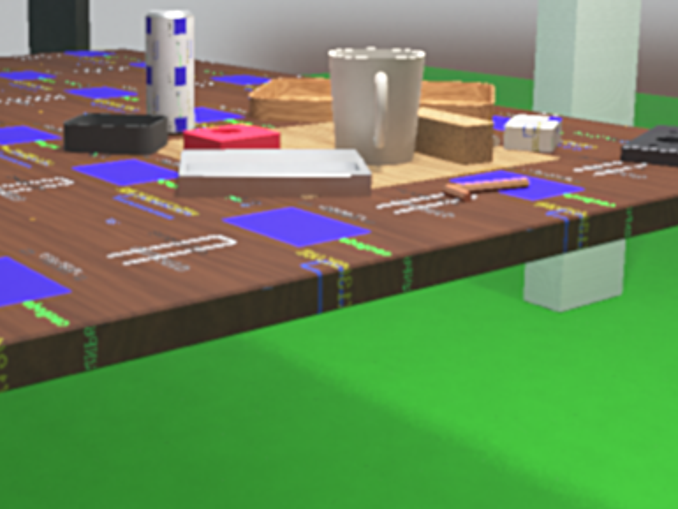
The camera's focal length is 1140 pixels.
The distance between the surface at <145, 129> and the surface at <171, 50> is 13.4 cm.
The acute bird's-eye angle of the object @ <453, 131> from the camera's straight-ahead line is 34°.
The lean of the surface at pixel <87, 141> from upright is 0°.
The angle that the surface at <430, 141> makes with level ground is 90°.
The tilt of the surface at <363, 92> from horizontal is 85°.
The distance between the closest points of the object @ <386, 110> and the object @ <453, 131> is 1.2 cm.
